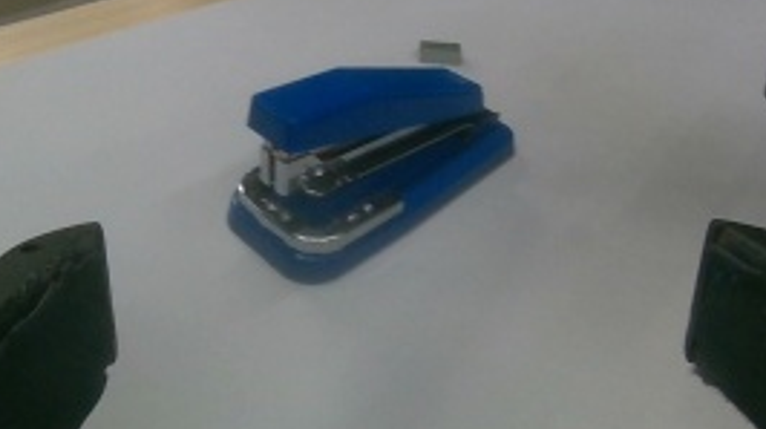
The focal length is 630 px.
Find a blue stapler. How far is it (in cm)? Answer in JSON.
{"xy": [381, 136], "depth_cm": 24.0}
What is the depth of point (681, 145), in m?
0.308
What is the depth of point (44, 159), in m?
0.275
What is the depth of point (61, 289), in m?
0.075
